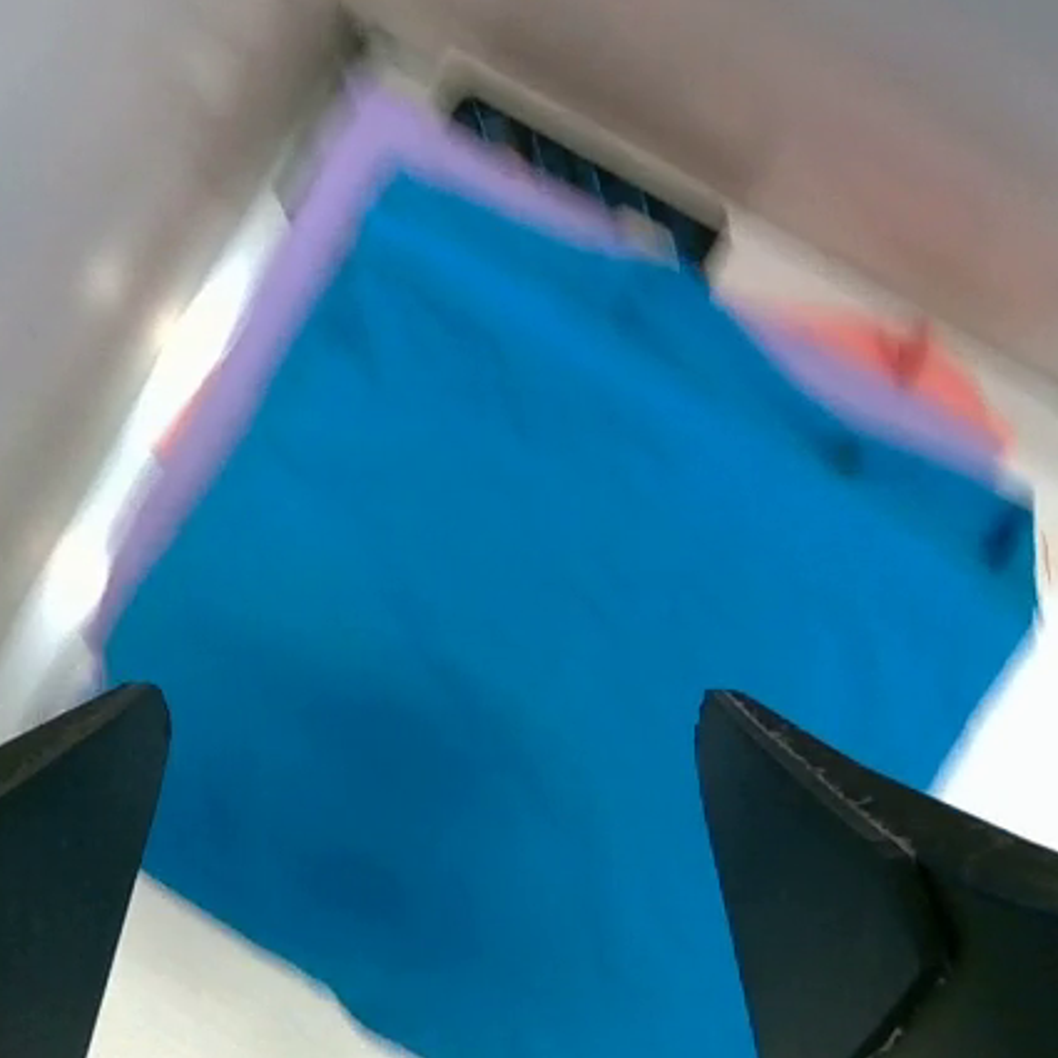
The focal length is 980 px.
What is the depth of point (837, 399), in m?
0.336
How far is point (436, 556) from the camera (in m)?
0.320
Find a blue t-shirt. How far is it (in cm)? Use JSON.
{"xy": [558, 616], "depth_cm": 32.3}
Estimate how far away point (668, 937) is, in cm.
32.3
